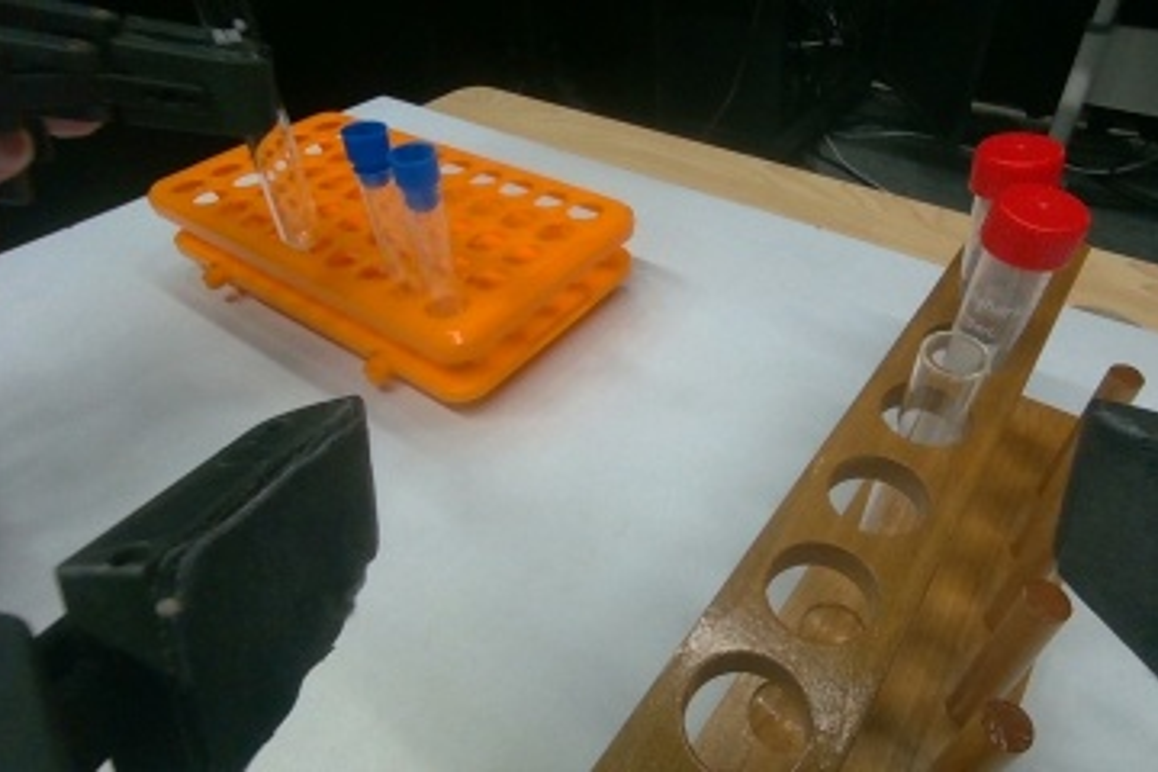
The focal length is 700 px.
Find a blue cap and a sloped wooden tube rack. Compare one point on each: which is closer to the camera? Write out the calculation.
Blue cap: pixel (413, 159), depth ≈ 24.2 cm
Sloped wooden tube rack: pixel (854, 651), depth ≈ 13.2 cm
Depths: 13.2 < 24.2
Closer: sloped wooden tube rack
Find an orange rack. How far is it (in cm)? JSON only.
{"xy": [542, 233], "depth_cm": 32.7}
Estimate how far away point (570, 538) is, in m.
0.255
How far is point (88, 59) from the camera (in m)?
0.191
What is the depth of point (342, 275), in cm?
30.2
